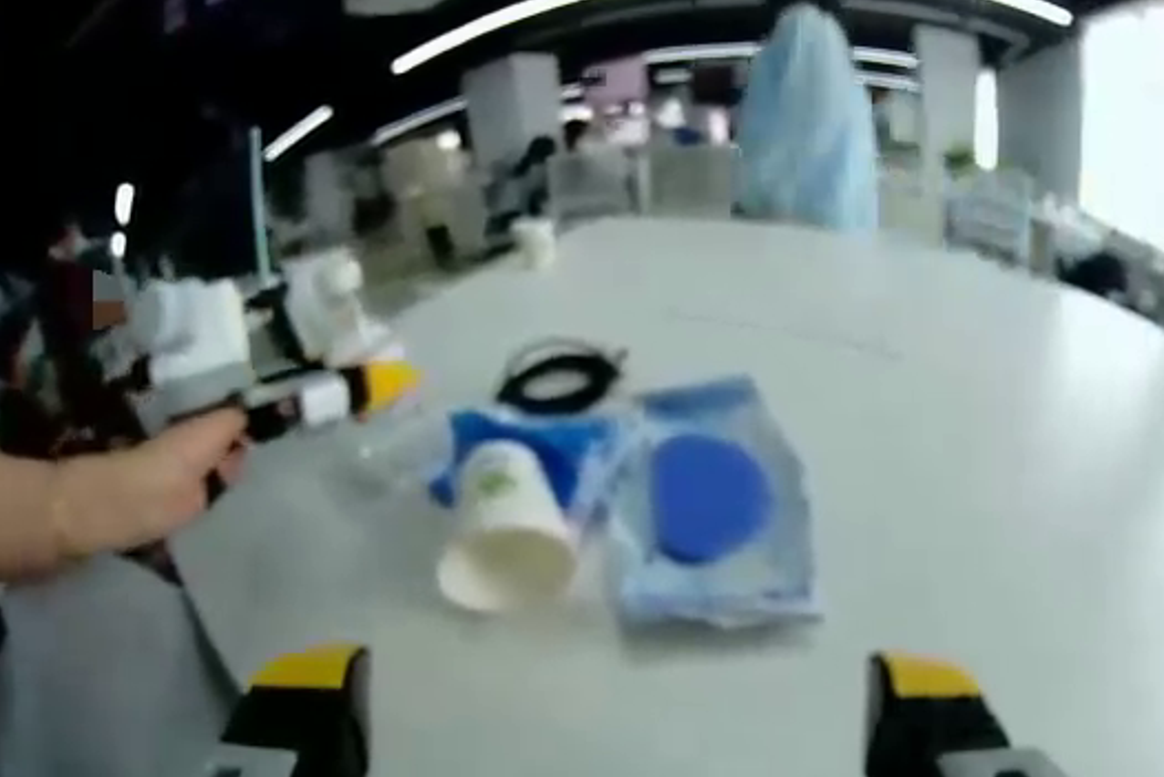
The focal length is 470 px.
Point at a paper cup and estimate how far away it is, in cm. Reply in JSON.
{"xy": [507, 561], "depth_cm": 23.8}
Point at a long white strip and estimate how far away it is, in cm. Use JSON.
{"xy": [319, 114], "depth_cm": 351.1}
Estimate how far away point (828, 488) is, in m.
0.296
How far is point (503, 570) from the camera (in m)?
0.243
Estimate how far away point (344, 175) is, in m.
4.035
